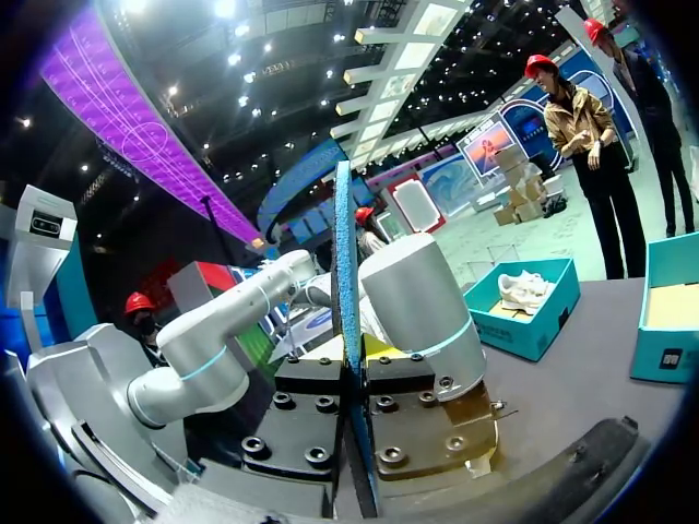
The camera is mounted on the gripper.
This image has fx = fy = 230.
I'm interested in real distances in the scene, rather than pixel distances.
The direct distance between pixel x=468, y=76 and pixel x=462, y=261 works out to 7.7 metres.
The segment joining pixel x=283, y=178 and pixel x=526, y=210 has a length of 7.1 metres.
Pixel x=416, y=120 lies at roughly 7.6 metres from the camera.
